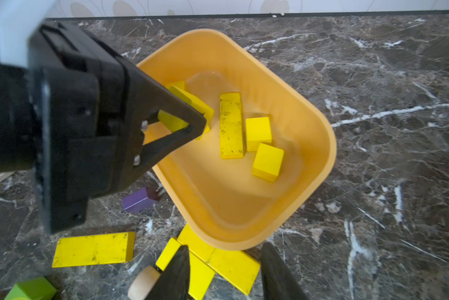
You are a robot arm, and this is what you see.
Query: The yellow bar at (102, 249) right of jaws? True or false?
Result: false
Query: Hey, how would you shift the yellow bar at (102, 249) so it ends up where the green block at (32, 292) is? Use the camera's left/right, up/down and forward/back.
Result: 6.3 cm to the left, 3.5 cm down and 1.7 cm back
